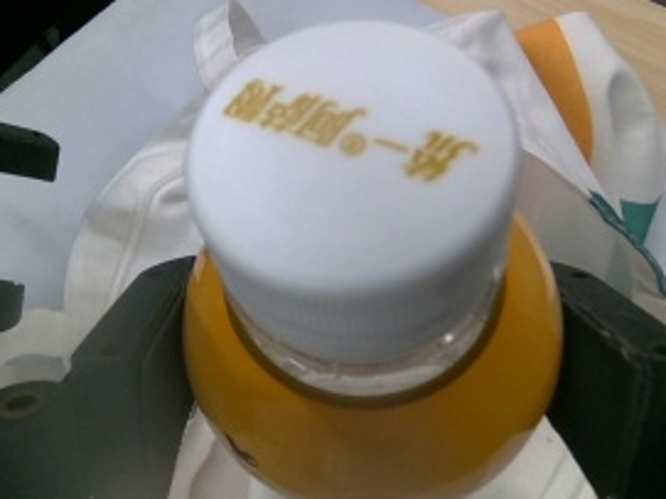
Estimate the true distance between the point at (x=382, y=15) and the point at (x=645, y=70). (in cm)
17.5cm
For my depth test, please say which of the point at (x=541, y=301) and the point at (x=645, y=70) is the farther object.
the point at (x=645, y=70)
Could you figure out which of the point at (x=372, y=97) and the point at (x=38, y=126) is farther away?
the point at (x=38, y=126)
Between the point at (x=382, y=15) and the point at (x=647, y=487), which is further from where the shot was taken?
the point at (x=382, y=15)
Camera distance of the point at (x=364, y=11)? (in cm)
38.3cm
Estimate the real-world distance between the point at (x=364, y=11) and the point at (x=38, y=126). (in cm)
25.5cm
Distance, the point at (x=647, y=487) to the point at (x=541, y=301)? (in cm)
2.8cm
